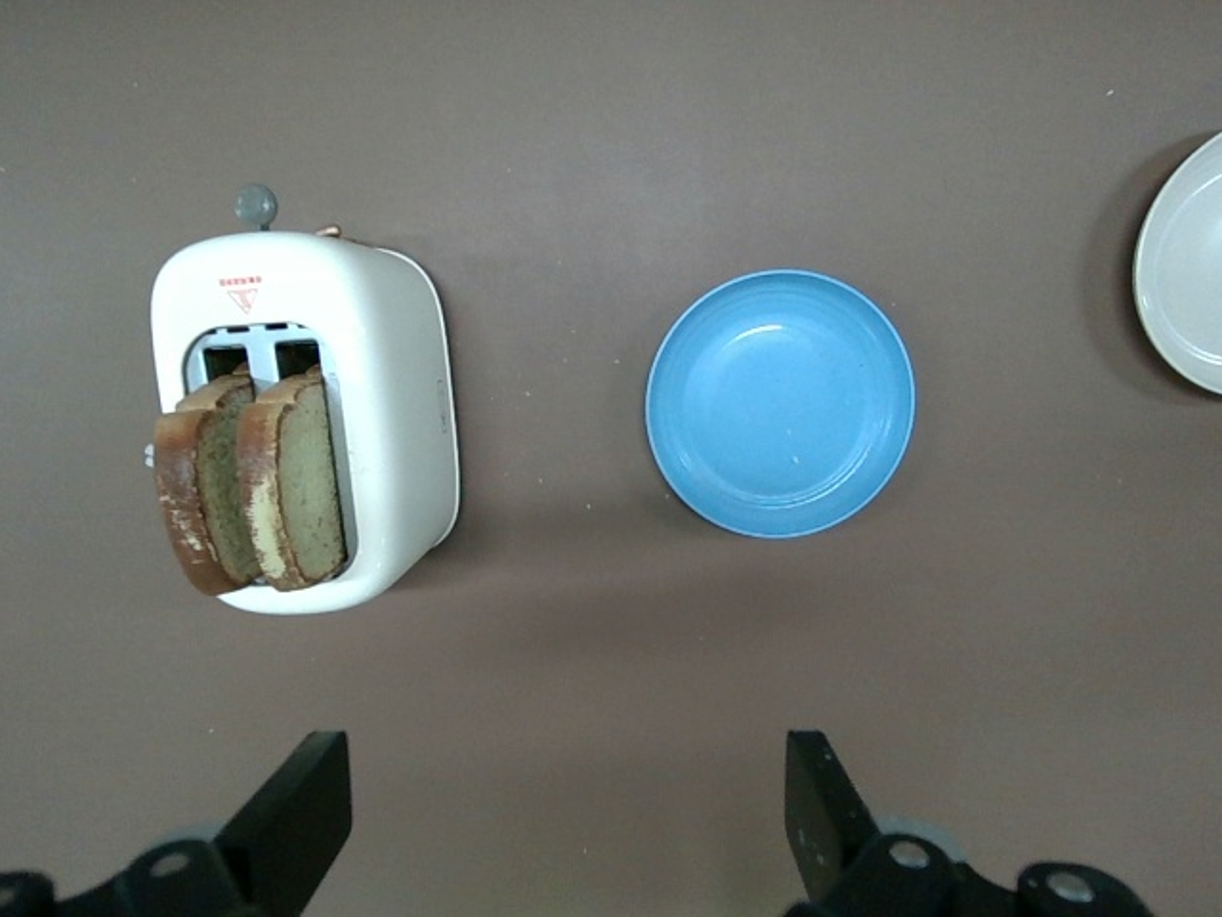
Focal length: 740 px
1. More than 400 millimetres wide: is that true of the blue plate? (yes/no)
no
